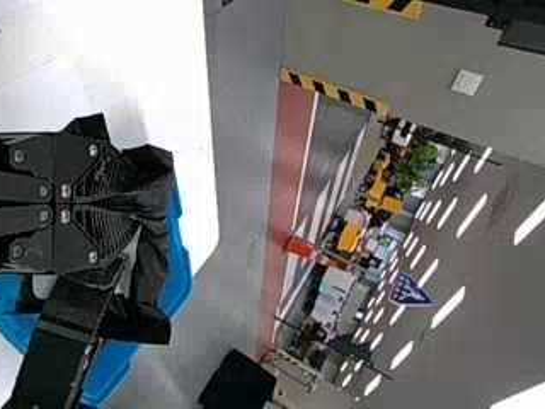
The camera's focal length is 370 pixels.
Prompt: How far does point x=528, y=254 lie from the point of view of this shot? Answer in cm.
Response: ~461.8 cm

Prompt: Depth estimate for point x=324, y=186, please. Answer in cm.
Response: ~584.2 cm

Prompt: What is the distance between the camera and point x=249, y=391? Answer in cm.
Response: ~444.3 cm

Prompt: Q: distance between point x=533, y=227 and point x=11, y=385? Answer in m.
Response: ~5.567 m

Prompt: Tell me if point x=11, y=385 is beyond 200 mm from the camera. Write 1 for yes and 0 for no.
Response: 1

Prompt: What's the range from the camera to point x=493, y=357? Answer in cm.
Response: ~448.3 cm

